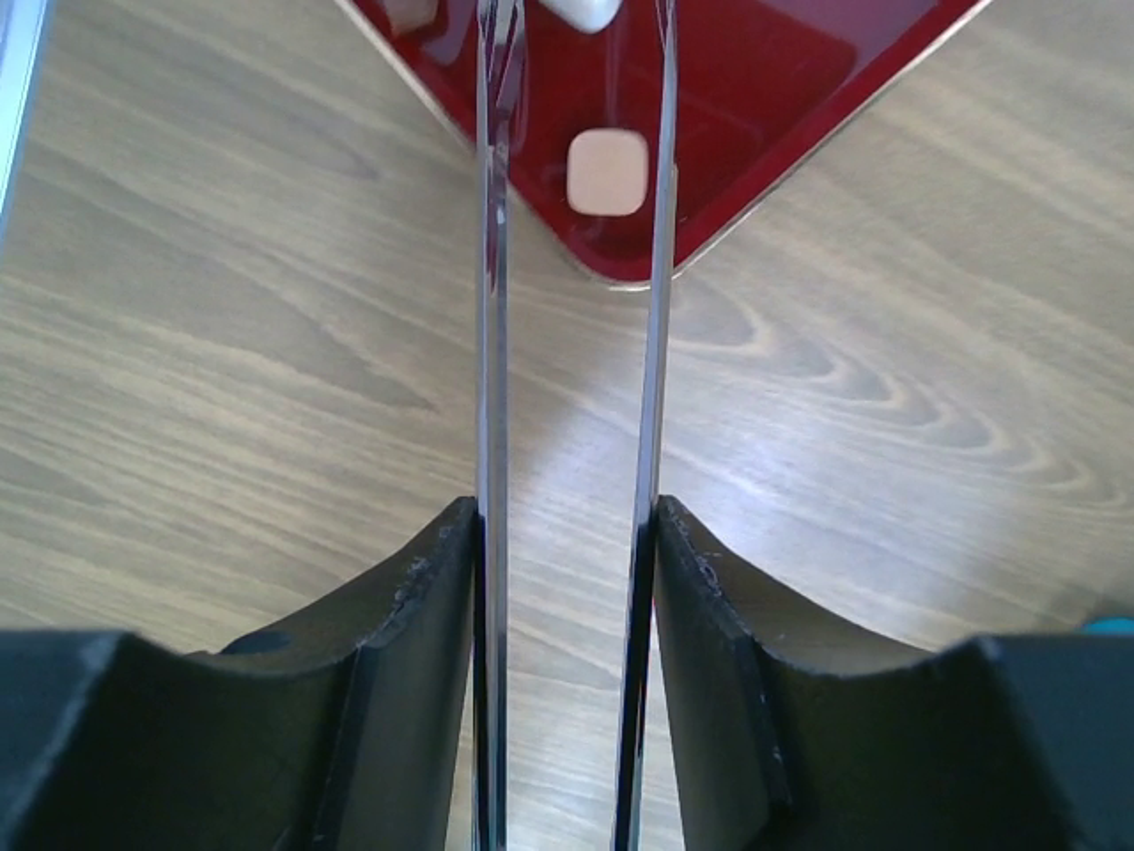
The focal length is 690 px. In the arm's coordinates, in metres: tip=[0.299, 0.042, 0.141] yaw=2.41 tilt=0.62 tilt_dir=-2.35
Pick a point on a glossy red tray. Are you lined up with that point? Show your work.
Glossy red tray: at (776, 71)
Going straight down, the gripper lands at: (556, 390)
Error right in the image ≈ 0.078 m
Error up in the image ≈ 0.115 m
Image right, in the arm's axes = (cos(yaw), sin(yaw)) = (cos(2.41), sin(2.41)) = (-0.744, 0.668)
Image up, in the arm's axes = (-sin(yaw), cos(yaw)) = (-0.668, -0.744)
Move = error right × image right + error up × image up = 0.078 × (-0.744, 0.668) + 0.115 × (-0.668, -0.744) = (-0.135, -0.033) m
Target = tip + move = (0.299, 0.042) + (-0.135, -0.033) = (0.164, 0.009) m
Length of the move = √((-0.135)² + (-0.033)²) = 0.139 m
Lined up (within 0.02 m)? 0.139 ≥ 0.02, so no
